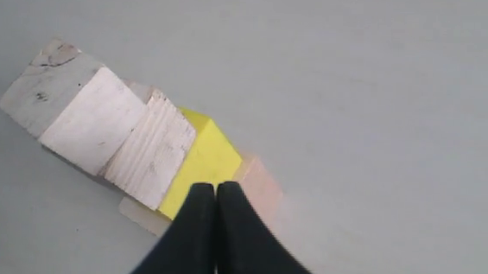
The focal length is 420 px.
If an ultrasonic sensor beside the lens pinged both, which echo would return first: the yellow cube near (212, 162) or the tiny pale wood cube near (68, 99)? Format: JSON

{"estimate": "the tiny pale wood cube"}

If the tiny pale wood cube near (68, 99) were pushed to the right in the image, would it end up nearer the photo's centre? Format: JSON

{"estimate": "yes"}

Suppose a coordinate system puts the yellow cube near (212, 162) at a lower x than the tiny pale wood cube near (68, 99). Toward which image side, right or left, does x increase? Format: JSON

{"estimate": "left"}

